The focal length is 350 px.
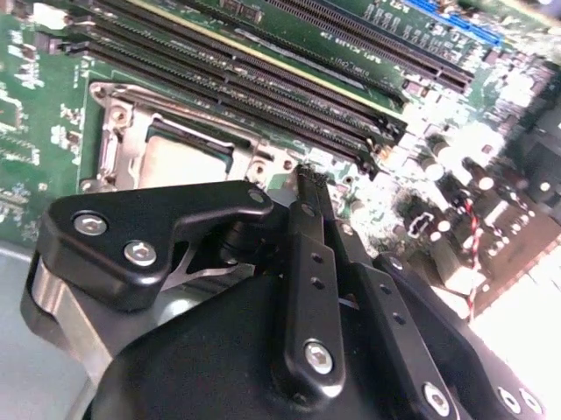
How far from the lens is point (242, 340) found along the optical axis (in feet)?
0.22

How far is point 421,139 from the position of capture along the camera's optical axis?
16.3 cm

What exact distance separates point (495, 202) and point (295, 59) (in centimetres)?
11.8

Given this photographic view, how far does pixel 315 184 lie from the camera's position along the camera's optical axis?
0.491 feet

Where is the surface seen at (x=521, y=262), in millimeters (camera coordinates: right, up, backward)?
(114, -25, -161)

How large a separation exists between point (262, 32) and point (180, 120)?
55 millimetres

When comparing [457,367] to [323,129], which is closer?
[457,367]

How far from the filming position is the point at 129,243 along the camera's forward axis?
0.237 ft

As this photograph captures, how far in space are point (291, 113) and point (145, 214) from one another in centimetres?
9.5

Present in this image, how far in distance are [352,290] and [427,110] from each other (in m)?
0.10

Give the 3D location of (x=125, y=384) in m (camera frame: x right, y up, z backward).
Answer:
(-0.023, -0.027, -0.052)

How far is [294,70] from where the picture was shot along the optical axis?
4.68 inches

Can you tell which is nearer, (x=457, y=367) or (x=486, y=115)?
(x=457, y=367)

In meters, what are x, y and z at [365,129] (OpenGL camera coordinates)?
(0.040, 0.037, -0.161)

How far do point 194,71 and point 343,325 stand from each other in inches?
4.78

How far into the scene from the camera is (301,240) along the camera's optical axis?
0.317 ft

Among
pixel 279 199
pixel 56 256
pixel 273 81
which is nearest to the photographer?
pixel 56 256

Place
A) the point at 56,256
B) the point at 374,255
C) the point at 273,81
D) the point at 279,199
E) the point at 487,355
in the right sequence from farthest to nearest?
the point at 374,255 > the point at 273,81 > the point at 279,199 > the point at 487,355 > the point at 56,256

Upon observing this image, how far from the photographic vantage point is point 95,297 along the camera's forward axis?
0.228ft

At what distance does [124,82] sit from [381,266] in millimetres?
136

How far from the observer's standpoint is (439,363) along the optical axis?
94 millimetres

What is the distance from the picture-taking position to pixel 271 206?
0.370 feet

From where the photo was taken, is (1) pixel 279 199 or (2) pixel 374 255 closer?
(1) pixel 279 199
